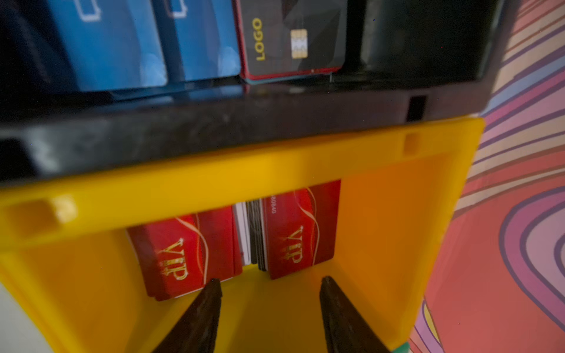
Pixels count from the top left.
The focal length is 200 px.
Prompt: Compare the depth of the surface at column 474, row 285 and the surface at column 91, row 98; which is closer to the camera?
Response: surface at column 91, row 98

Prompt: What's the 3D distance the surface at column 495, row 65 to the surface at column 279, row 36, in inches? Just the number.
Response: 3.1

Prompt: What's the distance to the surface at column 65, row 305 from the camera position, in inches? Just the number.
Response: 3.1

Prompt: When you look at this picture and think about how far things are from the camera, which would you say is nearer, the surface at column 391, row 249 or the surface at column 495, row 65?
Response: surface at column 495, row 65

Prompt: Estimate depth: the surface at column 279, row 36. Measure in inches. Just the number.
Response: 3.6

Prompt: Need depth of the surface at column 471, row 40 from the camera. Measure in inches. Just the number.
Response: 2.4

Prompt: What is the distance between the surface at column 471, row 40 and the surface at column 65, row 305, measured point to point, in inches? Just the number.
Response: 6.7

